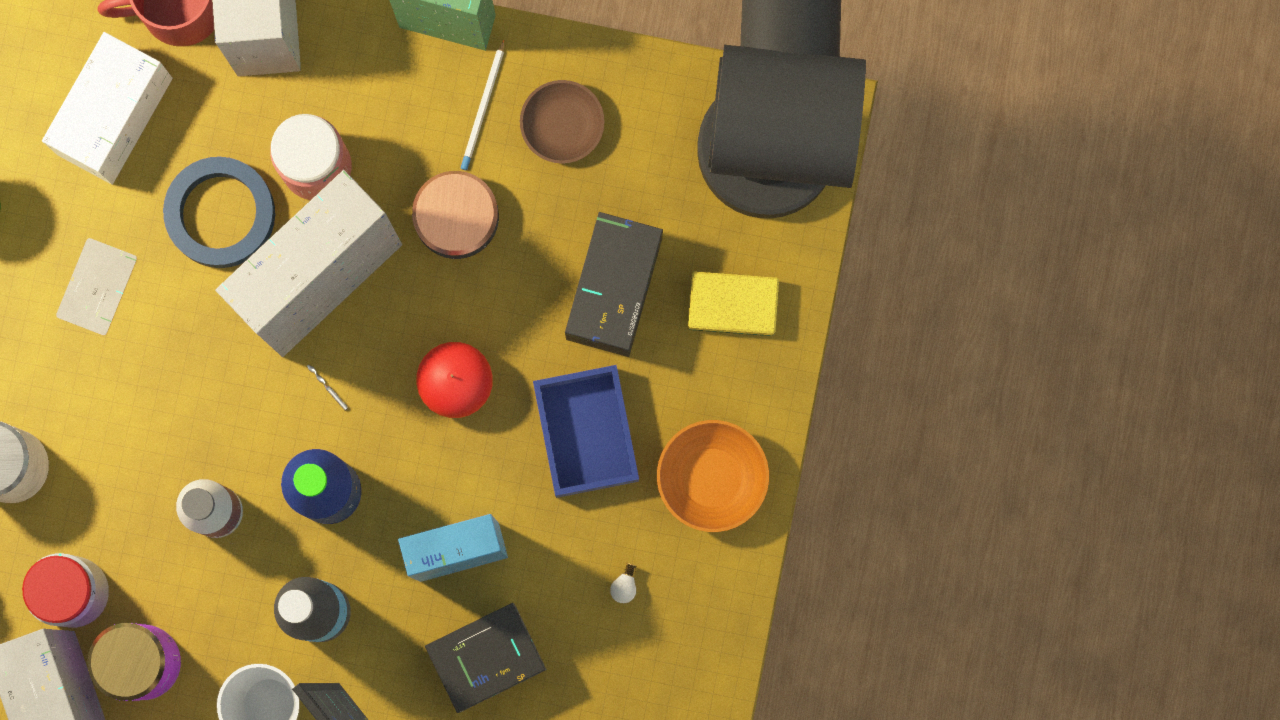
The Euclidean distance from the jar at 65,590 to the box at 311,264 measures 40 centimetres.
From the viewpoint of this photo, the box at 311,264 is 286 centimetres away.
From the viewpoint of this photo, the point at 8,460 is 295 centimetres away.
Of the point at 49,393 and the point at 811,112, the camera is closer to the point at 811,112.
